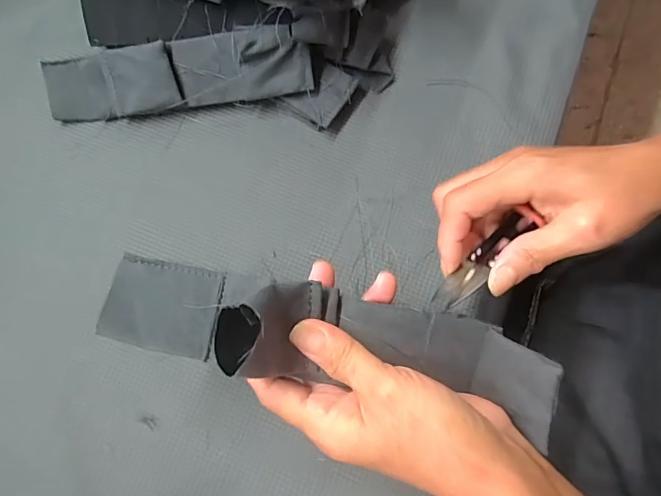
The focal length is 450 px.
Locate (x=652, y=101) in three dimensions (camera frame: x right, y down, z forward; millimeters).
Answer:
(916, -416, 1264)

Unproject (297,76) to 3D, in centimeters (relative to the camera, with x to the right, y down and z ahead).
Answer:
(-2.4, -12.6, 32.6)

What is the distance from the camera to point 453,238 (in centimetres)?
23.5

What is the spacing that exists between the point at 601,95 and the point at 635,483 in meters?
1.300

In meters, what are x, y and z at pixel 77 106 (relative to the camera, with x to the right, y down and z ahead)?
(-0.194, -0.108, 0.341)

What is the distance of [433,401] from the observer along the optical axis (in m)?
0.183

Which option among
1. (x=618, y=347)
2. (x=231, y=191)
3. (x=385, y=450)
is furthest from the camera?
(x=231, y=191)

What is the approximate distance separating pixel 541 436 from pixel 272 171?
24.1 cm

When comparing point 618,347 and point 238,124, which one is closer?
point 618,347

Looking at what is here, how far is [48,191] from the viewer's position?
1.129 feet

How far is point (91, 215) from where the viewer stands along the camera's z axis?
343mm

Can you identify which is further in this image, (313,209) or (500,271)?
(313,209)

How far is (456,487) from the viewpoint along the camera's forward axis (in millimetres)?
182

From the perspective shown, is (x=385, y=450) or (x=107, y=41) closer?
(x=385, y=450)

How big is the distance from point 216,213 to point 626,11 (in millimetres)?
1518

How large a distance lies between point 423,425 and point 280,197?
0.659ft

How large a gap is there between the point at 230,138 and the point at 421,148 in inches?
5.82

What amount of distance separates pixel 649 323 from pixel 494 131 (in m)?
0.171

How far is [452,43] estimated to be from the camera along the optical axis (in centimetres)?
35.6

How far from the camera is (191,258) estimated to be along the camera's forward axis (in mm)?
326

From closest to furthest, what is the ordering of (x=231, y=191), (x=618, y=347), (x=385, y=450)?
(x=385, y=450) < (x=618, y=347) < (x=231, y=191)

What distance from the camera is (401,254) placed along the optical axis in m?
0.316

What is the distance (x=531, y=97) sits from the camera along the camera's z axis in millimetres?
347
